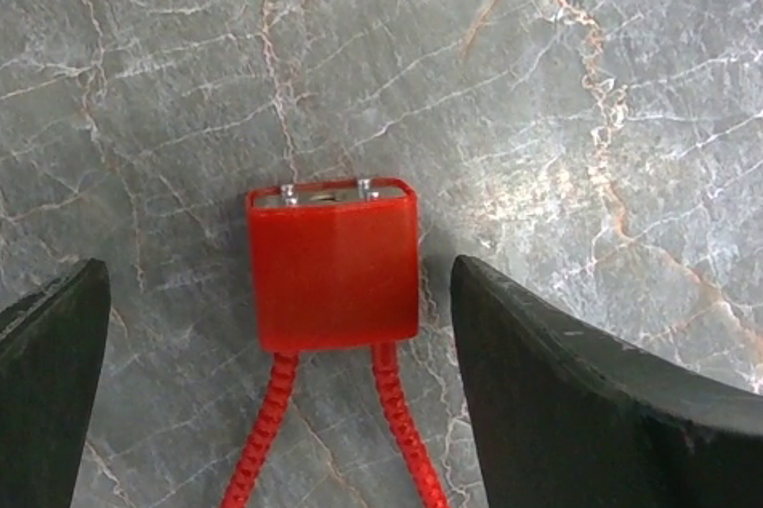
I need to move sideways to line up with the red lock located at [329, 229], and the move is 0.010 meters to the right.
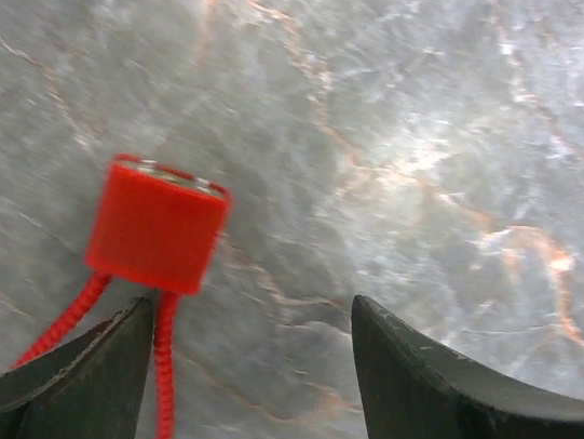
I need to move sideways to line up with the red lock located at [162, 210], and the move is 0.023 meters to the left.
